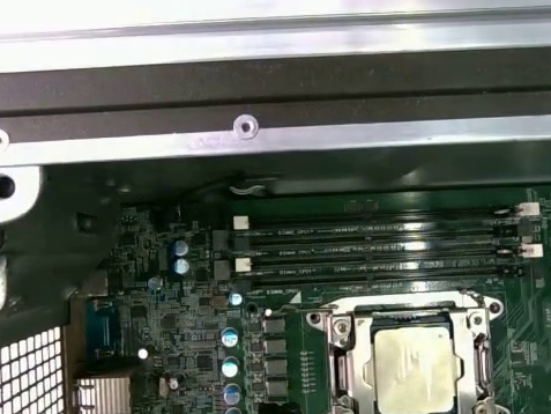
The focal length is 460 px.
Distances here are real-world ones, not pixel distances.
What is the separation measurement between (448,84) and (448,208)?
0.16 meters

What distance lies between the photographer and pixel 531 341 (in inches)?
9.55

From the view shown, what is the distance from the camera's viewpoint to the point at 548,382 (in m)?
0.24

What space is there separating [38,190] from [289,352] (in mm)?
172

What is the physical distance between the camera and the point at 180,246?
0.23 meters

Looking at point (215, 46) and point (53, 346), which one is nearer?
point (215, 46)

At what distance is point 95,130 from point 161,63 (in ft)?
0.06

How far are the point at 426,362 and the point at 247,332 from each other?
0.09 m

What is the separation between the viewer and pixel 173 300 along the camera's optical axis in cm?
23.2

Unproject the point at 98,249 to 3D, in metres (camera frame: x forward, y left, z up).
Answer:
(0.171, 0.068, -0.016)

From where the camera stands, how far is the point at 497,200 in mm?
247

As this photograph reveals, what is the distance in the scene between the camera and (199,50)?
3.66 inches

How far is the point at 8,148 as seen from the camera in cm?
8.9

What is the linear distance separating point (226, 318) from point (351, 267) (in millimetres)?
70

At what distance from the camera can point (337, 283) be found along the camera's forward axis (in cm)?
23.7

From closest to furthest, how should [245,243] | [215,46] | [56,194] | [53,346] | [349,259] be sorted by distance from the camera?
[215,46] < [56,194] < [53,346] < [245,243] < [349,259]

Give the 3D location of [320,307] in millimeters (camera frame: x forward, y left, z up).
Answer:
(235, -23, -52)

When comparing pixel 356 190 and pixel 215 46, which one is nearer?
pixel 215 46

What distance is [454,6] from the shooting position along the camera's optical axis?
99mm

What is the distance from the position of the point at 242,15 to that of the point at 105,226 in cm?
11.0

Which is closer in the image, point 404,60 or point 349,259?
point 404,60

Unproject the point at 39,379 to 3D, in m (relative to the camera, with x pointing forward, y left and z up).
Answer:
(0.167, 0.091, -0.067)

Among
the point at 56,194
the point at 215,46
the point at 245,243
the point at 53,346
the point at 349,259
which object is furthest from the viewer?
the point at 349,259
